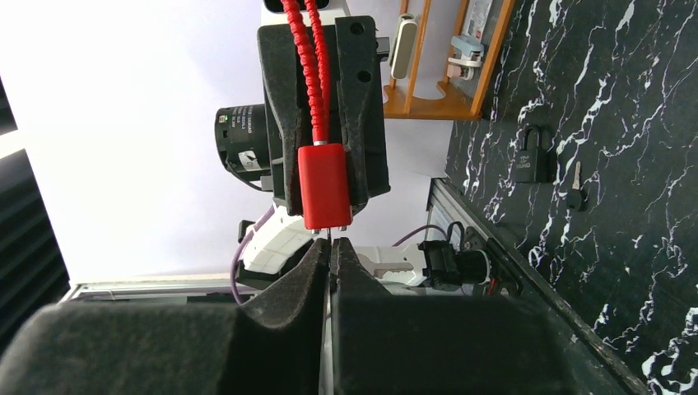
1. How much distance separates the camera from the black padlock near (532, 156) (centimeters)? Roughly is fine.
It's roughly 51 centimeters from the lens.
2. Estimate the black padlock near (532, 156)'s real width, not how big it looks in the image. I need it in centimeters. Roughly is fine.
I'd say 4 centimeters.
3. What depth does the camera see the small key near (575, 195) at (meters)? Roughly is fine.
Depth: 0.46 meters.
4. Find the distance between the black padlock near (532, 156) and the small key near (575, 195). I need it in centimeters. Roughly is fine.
Roughly 8 centimeters in a straight line.
